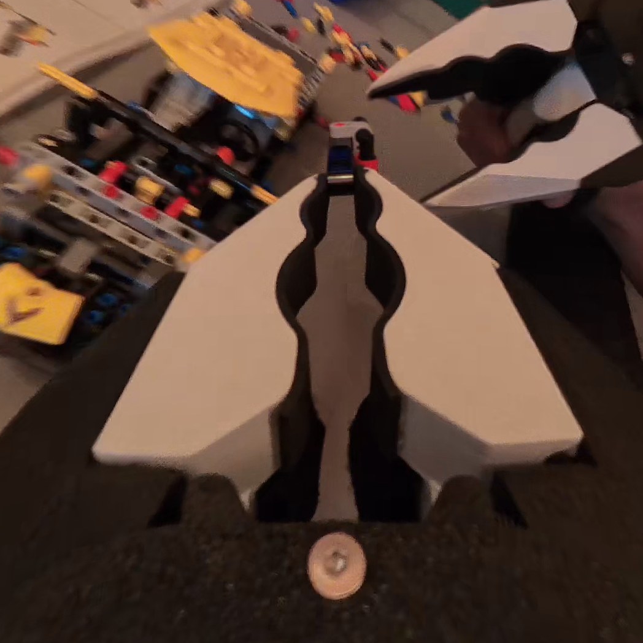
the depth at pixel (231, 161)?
9.1 inches from the camera.

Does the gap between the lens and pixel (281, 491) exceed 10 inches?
No.

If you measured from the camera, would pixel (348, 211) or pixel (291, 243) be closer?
Pixel (291, 243).

